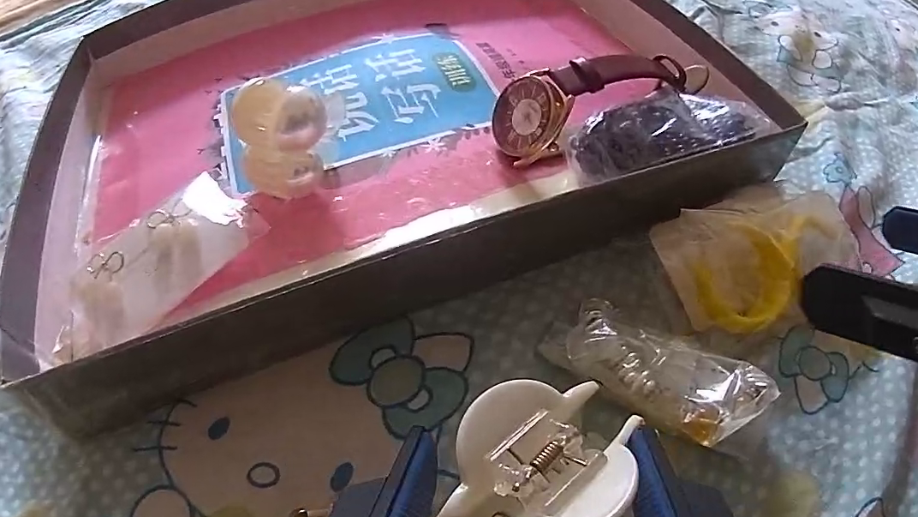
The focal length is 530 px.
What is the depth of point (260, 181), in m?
0.17
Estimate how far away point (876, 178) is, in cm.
23.3
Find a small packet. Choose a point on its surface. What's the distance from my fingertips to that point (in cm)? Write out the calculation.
Where the fingertips would meet: at (527, 454), depth ≈ 13.1 cm
Small packet: at (693, 393), depth ≈ 14.0 cm
Ahead = object depth - fingertip depth = 14.0 - 13.1 = 0.9 cm
Right of the fingertips ≈ 4.6 cm
Down from the fingertips ≈ -1.4 cm
Total distance = sqrt(ahead^2 + right^2 + down^2) = sqrt(0.9^2 + 4.6^2 + (-1.4)^2) = 4.9 cm
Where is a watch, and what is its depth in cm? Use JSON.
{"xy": [531, 111], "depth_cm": 18.7}
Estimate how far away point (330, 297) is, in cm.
13.2
